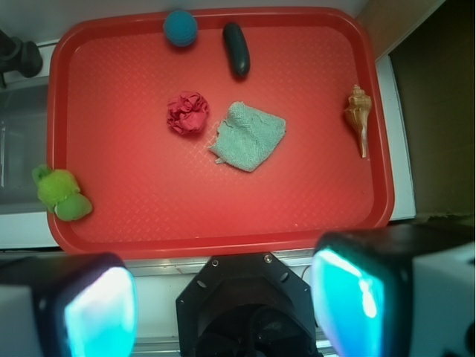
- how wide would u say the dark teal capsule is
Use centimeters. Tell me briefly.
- 2.6 centimeters wide.
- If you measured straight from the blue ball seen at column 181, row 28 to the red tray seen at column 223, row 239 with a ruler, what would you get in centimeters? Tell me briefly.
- It comes to 26.1 centimeters.
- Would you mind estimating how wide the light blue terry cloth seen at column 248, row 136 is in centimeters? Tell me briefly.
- Approximately 7.2 centimeters.
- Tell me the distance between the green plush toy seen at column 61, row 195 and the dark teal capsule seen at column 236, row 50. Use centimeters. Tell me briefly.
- My estimate is 27.0 centimeters.
